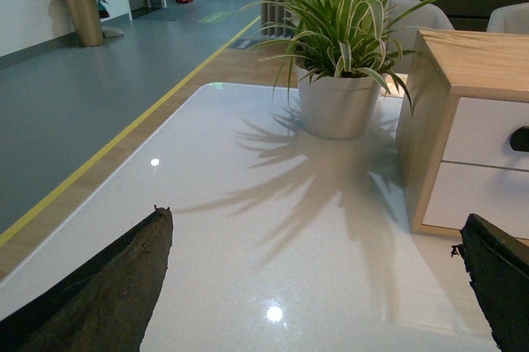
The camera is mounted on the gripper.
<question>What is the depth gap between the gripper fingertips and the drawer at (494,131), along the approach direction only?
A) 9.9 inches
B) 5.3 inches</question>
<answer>A)</answer>
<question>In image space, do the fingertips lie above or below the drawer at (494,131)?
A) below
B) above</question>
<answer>A)</answer>
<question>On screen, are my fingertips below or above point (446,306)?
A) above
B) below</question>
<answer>A)</answer>
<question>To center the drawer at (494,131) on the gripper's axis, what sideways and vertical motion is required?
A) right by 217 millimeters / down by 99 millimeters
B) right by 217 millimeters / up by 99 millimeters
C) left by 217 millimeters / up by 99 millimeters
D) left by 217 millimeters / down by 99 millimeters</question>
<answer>A)</answer>
